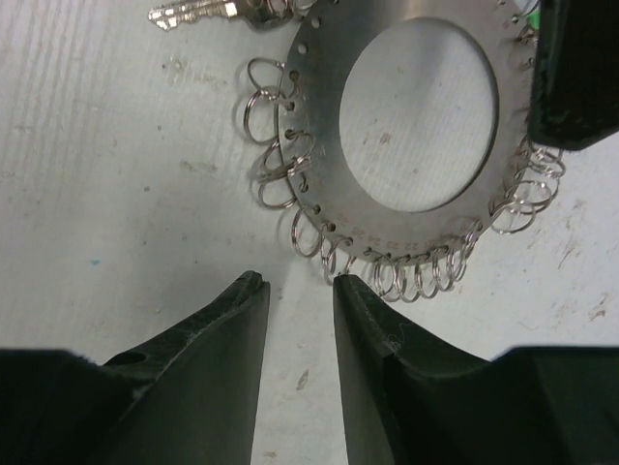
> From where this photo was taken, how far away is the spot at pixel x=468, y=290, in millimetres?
231 millimetres.
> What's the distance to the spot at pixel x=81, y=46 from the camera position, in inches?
5.6 inches.
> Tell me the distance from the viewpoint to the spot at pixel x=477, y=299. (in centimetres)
23.5 centimetres.
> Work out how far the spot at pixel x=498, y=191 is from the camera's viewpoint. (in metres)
0.221 metres.
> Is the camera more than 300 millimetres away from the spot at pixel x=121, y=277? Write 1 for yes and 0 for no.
0
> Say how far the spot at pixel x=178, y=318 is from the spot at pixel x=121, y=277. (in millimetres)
29 millimetres.
